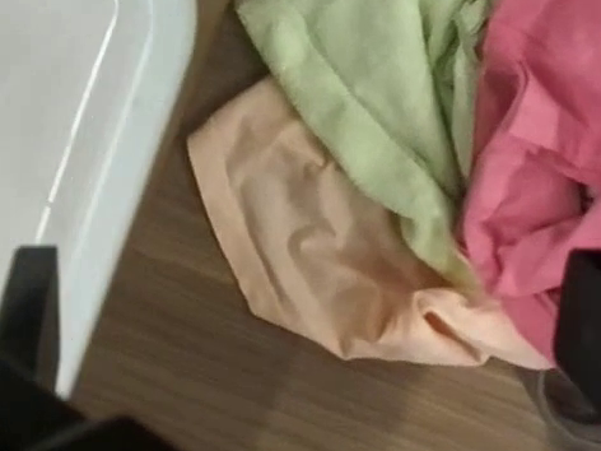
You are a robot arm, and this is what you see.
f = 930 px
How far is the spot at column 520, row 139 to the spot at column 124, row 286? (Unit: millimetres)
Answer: approx 268 mm
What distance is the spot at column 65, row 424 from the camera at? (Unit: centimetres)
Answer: Estimated at 9.9 cm.
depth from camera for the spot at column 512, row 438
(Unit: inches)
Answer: It's 25.9 in away.
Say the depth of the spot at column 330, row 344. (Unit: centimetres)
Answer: Close to 61.9 cm.
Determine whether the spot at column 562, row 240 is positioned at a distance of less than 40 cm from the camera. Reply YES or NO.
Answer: NO
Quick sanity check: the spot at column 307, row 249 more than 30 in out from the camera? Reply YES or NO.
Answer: NO
